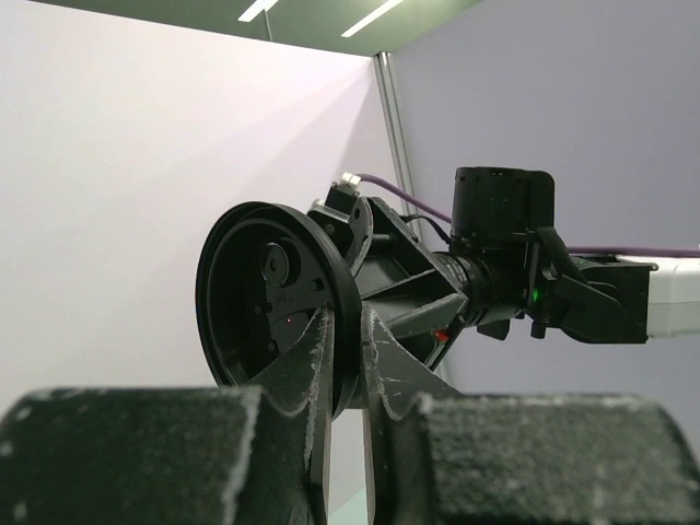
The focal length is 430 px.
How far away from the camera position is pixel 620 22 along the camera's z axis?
67.1 centimetres

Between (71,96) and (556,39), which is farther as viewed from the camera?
(556,39)

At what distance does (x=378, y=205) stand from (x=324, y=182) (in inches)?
23.97

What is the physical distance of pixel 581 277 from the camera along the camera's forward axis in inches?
11.45

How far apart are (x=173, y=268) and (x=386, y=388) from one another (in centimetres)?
65.5

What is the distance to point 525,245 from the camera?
323mm

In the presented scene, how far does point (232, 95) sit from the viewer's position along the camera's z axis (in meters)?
0.735

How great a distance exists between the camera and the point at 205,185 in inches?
27.60

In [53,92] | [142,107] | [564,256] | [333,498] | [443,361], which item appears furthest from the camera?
[443,361]

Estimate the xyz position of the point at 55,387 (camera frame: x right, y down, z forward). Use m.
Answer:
(-0.394, 0.161, 0.559)

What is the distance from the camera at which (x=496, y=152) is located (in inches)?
33.95

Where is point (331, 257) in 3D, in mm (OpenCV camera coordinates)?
(-8, -3, 148)

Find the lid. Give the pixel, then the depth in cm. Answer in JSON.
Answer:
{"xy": [273, 306], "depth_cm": 17.9}

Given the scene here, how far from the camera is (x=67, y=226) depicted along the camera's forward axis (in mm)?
573

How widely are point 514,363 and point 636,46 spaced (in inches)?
25.04

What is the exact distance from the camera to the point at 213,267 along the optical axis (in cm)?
18.2

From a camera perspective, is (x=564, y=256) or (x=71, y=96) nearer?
(x=564, y=256)

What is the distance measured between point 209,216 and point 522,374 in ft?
2.396
